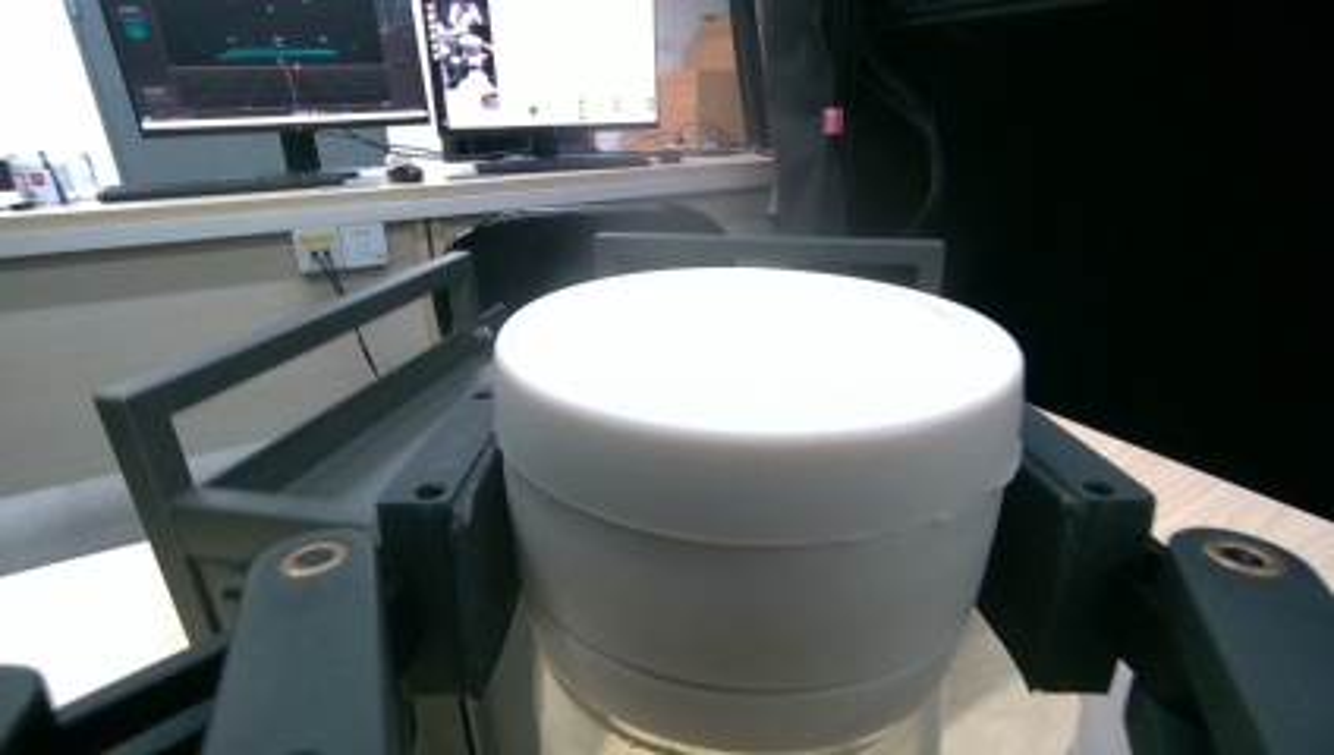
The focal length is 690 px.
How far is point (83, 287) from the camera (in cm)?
122.0
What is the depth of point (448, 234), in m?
1.520
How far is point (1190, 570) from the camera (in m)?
0.062
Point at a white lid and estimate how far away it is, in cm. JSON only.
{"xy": [753, 369], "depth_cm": 7.1}
